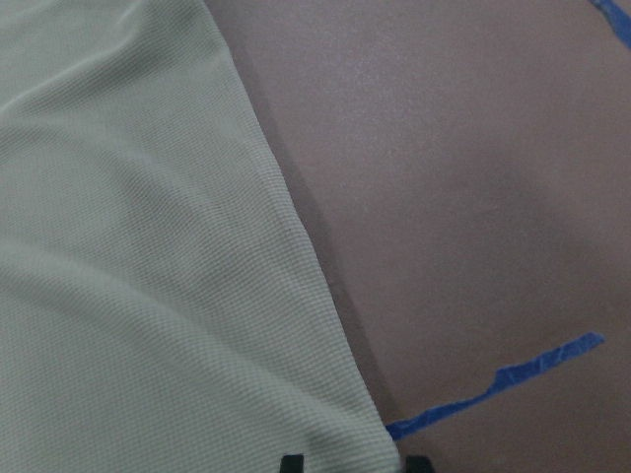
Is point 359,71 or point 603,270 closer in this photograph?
point 603,270

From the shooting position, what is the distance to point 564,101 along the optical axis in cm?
18.9

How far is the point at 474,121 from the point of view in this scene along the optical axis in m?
0.196

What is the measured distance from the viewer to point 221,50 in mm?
245

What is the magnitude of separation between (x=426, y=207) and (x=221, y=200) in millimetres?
93

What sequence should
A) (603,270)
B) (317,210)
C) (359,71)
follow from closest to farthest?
(603,270), (317,210), (359,71)

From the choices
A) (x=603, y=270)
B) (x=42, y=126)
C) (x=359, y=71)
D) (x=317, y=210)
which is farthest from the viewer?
(x=42, y=126)

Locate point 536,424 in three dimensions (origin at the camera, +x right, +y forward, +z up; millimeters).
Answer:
(73, 152, -63)

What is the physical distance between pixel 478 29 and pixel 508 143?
62 millimetres

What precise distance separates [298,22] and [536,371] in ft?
0.654

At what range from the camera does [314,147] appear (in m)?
0.211

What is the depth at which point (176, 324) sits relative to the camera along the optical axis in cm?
19.3

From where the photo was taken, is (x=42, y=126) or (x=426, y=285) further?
(x=42, y=126)

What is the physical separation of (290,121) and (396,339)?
0.372ft

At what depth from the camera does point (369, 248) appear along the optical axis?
0.614 feet

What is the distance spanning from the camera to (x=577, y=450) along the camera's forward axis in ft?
0.480

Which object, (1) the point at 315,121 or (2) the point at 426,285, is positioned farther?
(1) the point at 315,121

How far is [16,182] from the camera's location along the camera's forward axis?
245mm

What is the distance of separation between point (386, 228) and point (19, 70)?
0.821 feet

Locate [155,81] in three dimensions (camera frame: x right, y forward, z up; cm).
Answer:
(-8.8, 24.9, 8.4)

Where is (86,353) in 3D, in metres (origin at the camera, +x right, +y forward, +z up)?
(-0.102, 0.201, -0.052)

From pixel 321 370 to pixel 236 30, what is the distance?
187 millimetres

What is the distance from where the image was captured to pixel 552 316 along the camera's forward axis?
162mm
